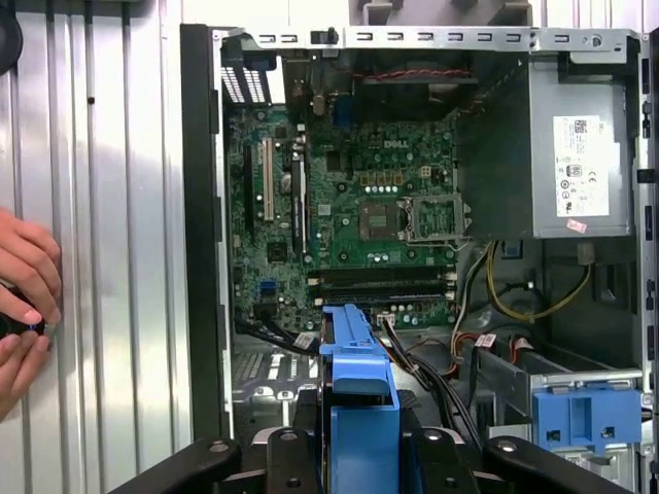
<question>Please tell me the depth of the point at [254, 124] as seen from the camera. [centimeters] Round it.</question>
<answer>about 44 cm</answer>
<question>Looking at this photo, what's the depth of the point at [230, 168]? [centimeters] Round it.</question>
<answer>about 44 cm</answer>
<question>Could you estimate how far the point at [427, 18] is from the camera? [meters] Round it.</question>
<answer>about 0.46 m</answer>
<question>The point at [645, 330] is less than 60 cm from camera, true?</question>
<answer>yep</answer>
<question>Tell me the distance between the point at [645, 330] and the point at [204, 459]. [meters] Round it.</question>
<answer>about 0.34 m</answer>
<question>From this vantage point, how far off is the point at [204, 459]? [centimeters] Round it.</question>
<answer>about 10 cm</answer>
